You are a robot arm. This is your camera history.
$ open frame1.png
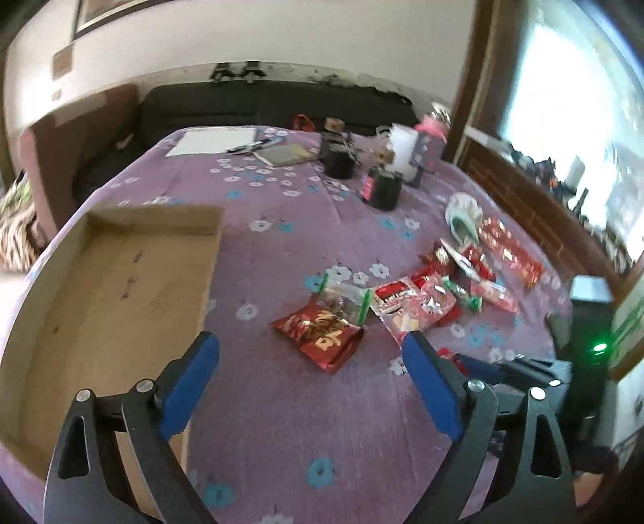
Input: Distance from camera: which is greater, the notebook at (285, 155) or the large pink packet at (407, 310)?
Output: notebook
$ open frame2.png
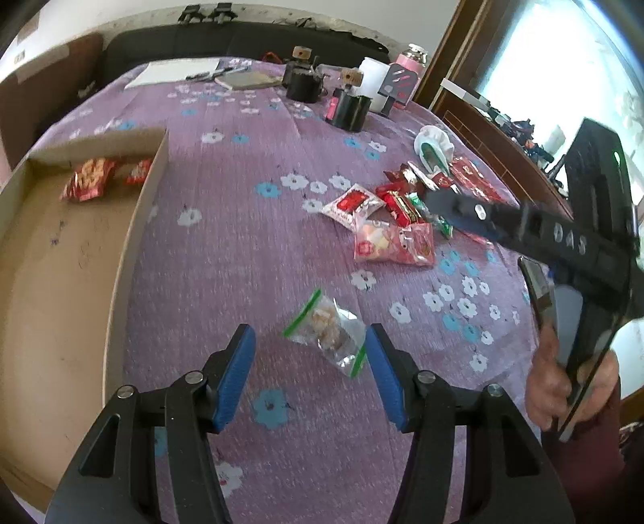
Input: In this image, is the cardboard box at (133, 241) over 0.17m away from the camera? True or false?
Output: false
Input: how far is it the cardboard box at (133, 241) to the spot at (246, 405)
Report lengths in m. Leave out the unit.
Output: 0.117
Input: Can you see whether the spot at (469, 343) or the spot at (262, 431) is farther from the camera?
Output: spot at (469, 343)
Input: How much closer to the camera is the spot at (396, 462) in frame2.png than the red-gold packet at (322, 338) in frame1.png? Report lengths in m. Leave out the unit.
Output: 0.074
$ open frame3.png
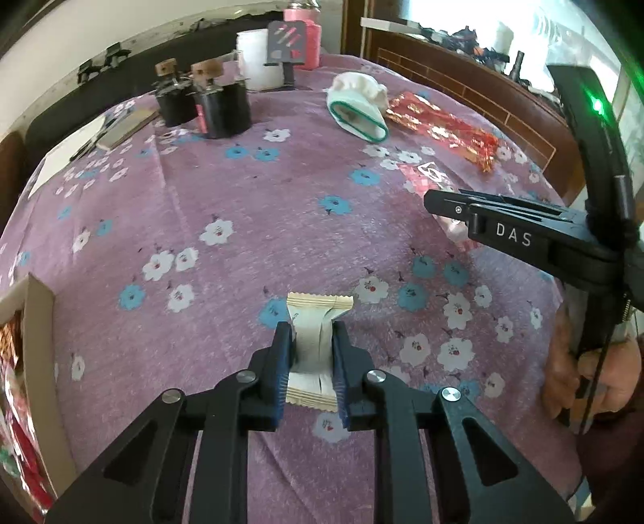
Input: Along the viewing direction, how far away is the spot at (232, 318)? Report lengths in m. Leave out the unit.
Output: 0.136
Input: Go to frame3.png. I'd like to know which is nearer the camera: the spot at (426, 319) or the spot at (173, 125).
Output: spot at (426, 319)
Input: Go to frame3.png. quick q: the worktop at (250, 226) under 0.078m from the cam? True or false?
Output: false
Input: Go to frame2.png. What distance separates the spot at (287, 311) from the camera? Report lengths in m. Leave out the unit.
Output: 0.155
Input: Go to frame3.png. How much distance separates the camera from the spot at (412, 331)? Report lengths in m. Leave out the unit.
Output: 0.134
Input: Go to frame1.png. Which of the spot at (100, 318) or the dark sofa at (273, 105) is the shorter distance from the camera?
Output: spot at (100, 318)
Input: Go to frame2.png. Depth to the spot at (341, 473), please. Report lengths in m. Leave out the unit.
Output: 0.104
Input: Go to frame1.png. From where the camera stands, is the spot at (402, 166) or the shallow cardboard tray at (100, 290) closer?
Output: shallow cardboard tray at (100, 290)
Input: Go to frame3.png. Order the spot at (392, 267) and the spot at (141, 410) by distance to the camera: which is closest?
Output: spot at (141, 410)
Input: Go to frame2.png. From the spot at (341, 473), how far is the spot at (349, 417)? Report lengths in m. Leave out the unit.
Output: 0.036
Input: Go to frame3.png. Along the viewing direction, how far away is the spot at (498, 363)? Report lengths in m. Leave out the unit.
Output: 0.118
